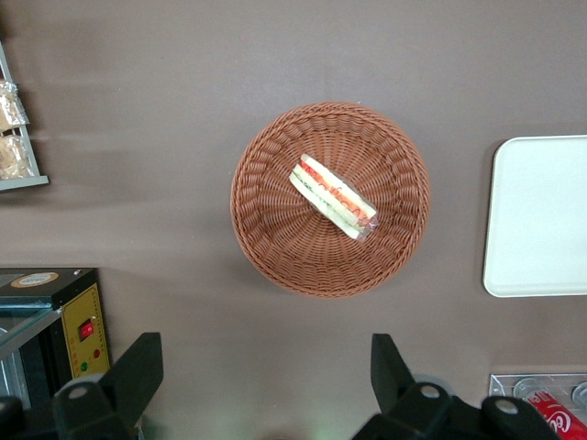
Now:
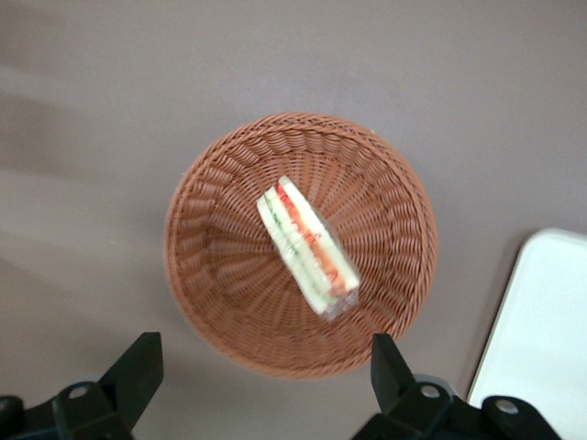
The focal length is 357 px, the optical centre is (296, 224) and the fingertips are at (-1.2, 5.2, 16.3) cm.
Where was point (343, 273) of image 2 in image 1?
[364, 208]
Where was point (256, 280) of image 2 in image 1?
[303, 234]
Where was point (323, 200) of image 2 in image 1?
[336, 163]
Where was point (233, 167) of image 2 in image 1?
[265, 158]
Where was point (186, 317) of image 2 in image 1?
[263, 272]
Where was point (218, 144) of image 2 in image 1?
[252, 144]
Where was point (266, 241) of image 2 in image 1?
[303, 204]
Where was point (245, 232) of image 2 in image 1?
[286, 202]
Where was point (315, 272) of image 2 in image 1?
[345, 213]
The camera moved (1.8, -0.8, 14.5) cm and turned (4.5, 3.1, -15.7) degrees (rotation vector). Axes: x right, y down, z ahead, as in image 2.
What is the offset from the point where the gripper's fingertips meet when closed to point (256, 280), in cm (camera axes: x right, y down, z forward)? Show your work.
Match in image 1: (303, 234)
Lens distortion: small
Without the rotation = (303, 234) rotated by (-4.5, -3.1, 15.7) degrees = (277, 261)
Shift in x = 277 - 256 = 21 px
Pixels from centre = 277 - 296 = -19 px
Depth = (focal length * move right - pixels from centre * move ahead) / shift = (357 * 1.8 - (-19) * 14.5) / 21 = (642.6 - (-275.5)) / 21 = 918.1 / 21 = 43.7 cm
Right of the camera = (x - centre x) * depth / focal length = (256 - 296) * 43.7 / 357 = -4.9 cm
Down from the camera = (y - centre y) * depth / focal length = (280 - 224) * 43.7 / 357 = 6.9 cm
From the fingertips = (right, down, depth) - fingertips = (-4.9, 6.9, 43.7) - (-1.2, 5.2, 16.3) = (-3.7, 1.7, 27.4) cm
Between the fingers? no
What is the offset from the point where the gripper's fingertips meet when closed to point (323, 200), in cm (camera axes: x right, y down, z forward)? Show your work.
Match in image 1: (336, 163)
Lens distortion: small
Without the rotation = (336, 163) rotated by (-4.5, -3.1, 15.7) degrees = (327, 202)
Shift in x = 327 - 323 = 4 px, too small to triangulate
Depth ≈ 41.3 cm
Right of the camera = (x - centre x) * depth / focal length = (323 - 296) * 41.3 / 357 = 3.1 cm
Down from the camera = (y - centre y) * depth / focal length = (200 - 224) * 41.3 / 357 = -2.8 cm
From the fingertips = (right, down, depth) - fingertips = (3.1, -2.8, 41.3) - (-1.2, 5.2, 16.3) = (4.3, -8.0, 25.0) cm
Between the fingers? no
